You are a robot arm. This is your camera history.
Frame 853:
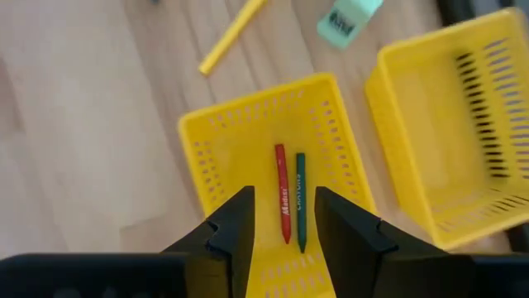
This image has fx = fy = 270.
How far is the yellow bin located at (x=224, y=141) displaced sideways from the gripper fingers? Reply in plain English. 1.8 inches to the left to line up with the yellow bin located at (x=224, y=141).
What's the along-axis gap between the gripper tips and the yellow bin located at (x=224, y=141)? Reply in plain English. Around 5.0 inches forward.
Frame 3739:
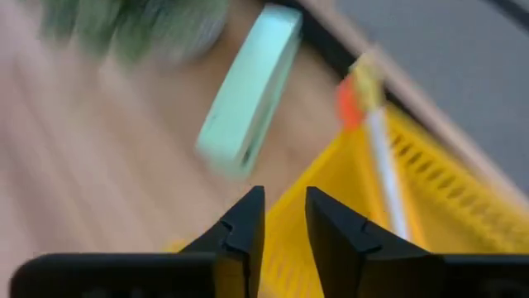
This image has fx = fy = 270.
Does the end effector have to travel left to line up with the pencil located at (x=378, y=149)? No
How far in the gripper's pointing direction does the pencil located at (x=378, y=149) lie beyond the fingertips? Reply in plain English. 1.3 inches.
